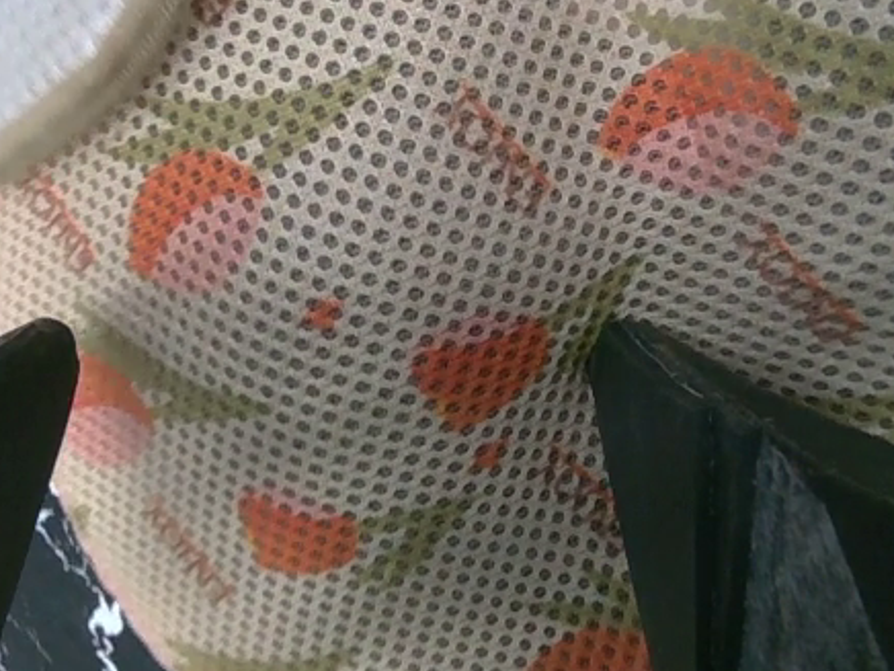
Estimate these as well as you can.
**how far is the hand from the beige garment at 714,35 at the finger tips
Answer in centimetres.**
7.5 centimeters

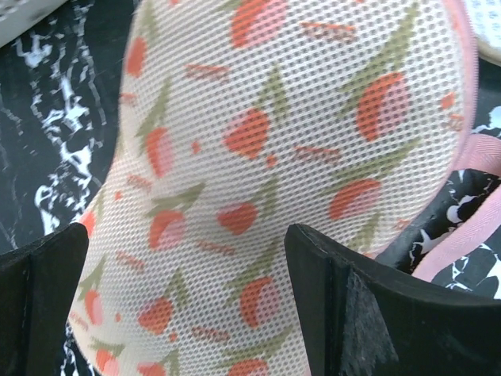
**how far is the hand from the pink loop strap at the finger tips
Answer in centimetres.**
15.8 centimeters

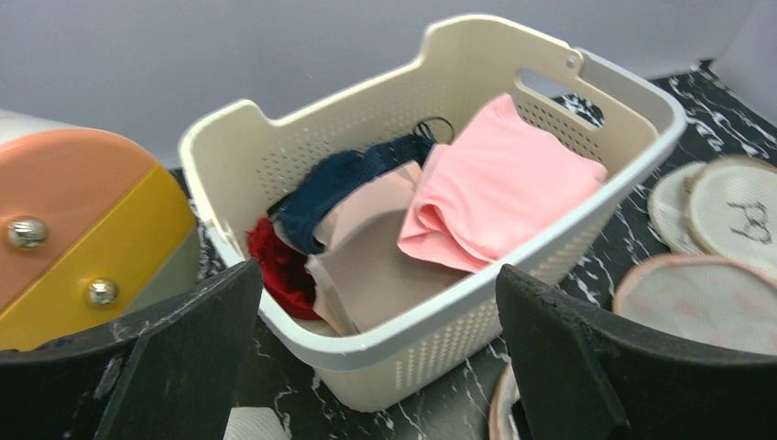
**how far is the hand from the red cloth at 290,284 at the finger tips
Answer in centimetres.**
26.9 centimeters

